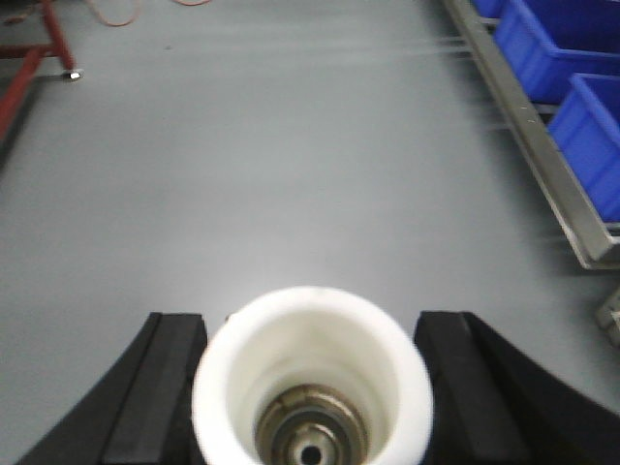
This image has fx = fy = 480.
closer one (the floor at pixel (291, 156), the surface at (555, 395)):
the surface at (555, 395)
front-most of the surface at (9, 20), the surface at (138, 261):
the surface at (138, 261)
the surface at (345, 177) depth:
1.62 m
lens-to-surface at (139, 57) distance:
2.07 m
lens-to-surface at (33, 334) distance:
1.29 m
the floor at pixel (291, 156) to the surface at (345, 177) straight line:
0.21 m
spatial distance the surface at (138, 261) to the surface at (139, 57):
1.07 m
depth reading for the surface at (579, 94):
1.18 m
